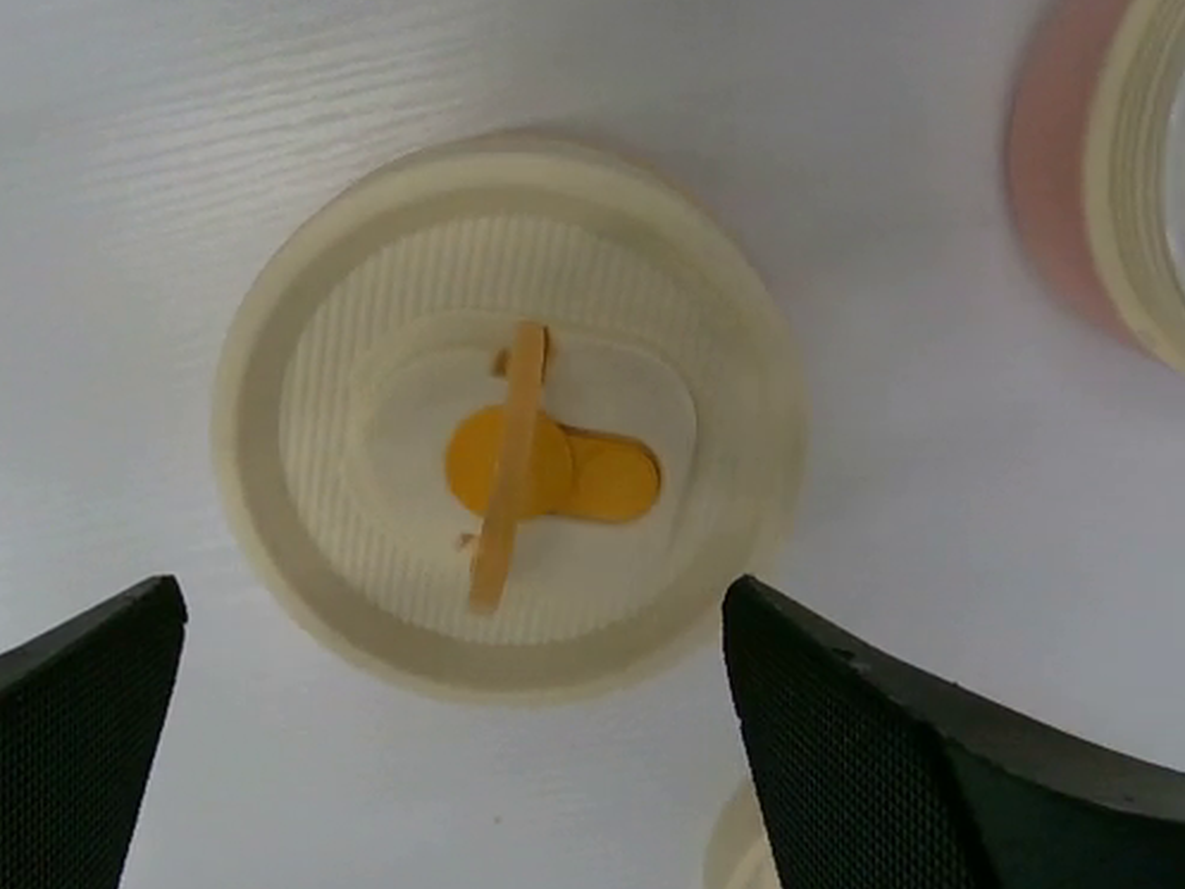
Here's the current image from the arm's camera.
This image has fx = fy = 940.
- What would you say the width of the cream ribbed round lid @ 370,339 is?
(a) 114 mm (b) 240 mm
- a
